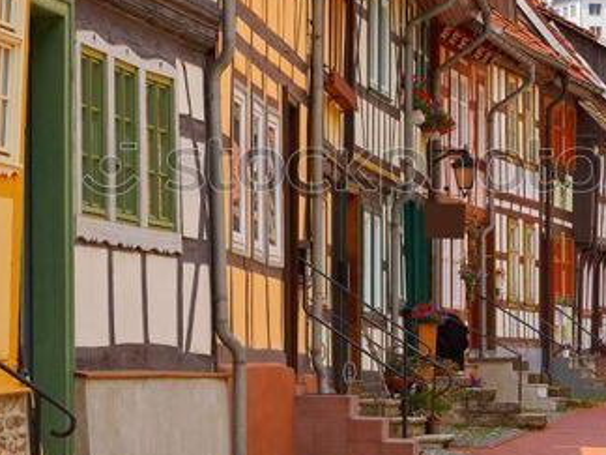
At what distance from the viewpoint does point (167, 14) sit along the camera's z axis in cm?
1601

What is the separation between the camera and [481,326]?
37.0m

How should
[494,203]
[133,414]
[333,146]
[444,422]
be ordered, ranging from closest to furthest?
[133,414] → [333,146] → [444,422] → [494,203]

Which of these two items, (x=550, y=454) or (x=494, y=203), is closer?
(x=550, y=454)

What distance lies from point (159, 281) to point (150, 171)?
32.1 inches

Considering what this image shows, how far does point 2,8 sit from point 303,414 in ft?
29.2

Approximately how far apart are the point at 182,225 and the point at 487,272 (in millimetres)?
21679

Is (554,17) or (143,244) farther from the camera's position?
(554,17)

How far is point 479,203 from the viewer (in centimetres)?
3712

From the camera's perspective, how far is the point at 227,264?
59.8 ft

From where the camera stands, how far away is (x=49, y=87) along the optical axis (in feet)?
45.0

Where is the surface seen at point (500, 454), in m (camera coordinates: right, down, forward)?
(2.18, 2.49, 24.58)

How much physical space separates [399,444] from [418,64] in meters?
12.1

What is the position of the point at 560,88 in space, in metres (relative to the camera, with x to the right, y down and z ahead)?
(4.92, -2.65, 42.49)

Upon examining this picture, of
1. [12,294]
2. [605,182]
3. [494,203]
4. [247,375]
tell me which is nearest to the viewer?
[12,294]

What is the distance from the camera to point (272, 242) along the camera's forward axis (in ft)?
67.2

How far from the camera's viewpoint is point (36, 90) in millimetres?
13743

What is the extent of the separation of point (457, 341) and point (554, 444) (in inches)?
114

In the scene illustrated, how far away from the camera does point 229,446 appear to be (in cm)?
1784

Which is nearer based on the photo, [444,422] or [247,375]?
[247,375]

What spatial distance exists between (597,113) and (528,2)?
12.2 ft

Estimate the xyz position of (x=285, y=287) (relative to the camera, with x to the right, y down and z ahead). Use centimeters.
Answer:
(-17, 57, 2142)

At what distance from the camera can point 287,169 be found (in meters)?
21.3
